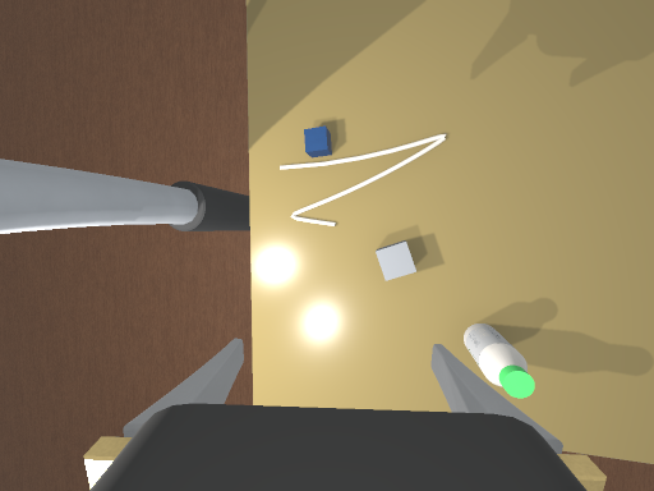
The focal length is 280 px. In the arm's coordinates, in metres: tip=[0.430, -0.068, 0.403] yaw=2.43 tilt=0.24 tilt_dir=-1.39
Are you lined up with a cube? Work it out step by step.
Cube: at (395, 260)
Where the gripper would land: (375, 262)
Offset right in the picture ≈ 0.030 m
Offset up in the picture ≈ 0.010 m
Picture right, in the arm's axes = (cos(yaw), sin(yaw)) = (cos(2.43), sin(2.43)) = (-0.757, 0.653)
Picture up, in the arm's axes = (-sin(yaw), cos(yaw)) = (-0.653, -0.757)
Move = offset right × picture right + offset up × picture up = 0.030 × (-0.757, 0.653) + 0.010 × (-0.653, -0.757) = (-0.029, 0.012) m
New position = tip + move = (0.430, -0.068) + (-0.029, 0.012) = (0.401, -0.056) m
Length of the move = √((-0.029)² + 0.012²) = 0.031 m
Lined up (within 0.02 m)? 0.031 ≥ 0.02, so no
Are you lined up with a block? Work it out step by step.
Block: at (318, 142)
Where the gripper would land: (375, 262)
Offset right in the picture ≈ -0.088 m
Offset up in the picture ≈ 0.183 m
Picture right, in the arm's axes = (cos(yaw), sin(yaw)) = (cos(2.43), sin(2.43)) = (-0.757, 0.653)
Picture up, in the arm's axes = (-sin(yaw), cos(yaw)) = (-0.653, -0.757)
Move = offset right × picture right + offset up × picture up = -0.088 × (-0.757, 0.653) + 0.183 × (-0.653, -0.757) = (-0.053, -0.196) m
New position = tip + move = (0.430, -0.068) + (-0.053, -0.196) = (0.377, -0.264) m
Length of the move = √((-0.053)² + (-0.196)²) = 0.203 m
Lined up (within 0.02 m)? 0.203 ≥ 0.02, so no
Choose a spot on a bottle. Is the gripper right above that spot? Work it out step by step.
Bottle: at (498, 359)
Where the gripper would land: (375, 262)
Offset right in the picture ≈ 0.149 m
Offset up in the picture ≈ -0.095 m
Picture right, in the arm's axes = (cos(yaw), sin(yaw)) = (cos(2.43), sin(2.43)) = (-0.757, 0.653)
Picture up, in the arm's axes = (-sin(yaw), cos(yaw)) = (-0.653, -0.757)
Move = offset right × picture right + offset up × picture up = 0.149 × (-0.757, 0.653) + (-0.095) × (-0.653, -0.757) = (-0.051, 0.169) m
New position = tip + move = (0.430, -0.068) + (-0.051, 0.169) = (0.379, 0.101) m
Length of the move = √((-0.051)² + 0.169²) = 0.177 m
Lined up (within 0.02 m)? 0.177 ≥ 0.02, so no
